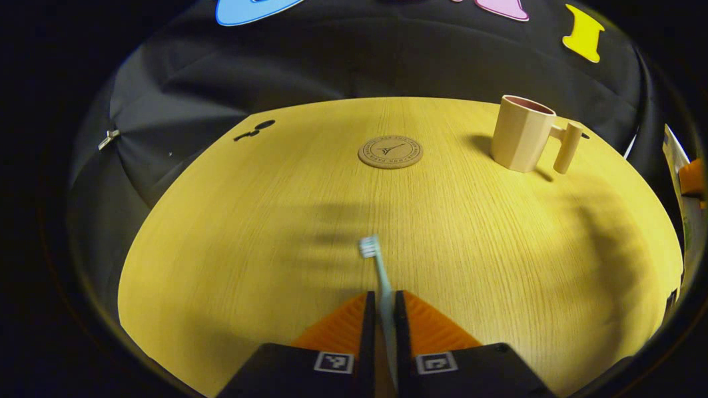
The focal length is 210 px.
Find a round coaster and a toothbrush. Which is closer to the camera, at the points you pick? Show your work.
Round coaster: at (388, 151), depth ~ 28.0 cm
Toothbrush: at (370, 247), depth ~ 17.4 cm
Compare the depths: 17.4 < 28.0
Closer: toothbrush
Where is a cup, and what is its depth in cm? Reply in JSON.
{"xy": [527, 120], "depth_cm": 18.9}
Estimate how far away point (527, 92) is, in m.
0.395
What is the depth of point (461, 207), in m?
0.206
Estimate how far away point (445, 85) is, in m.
0.425
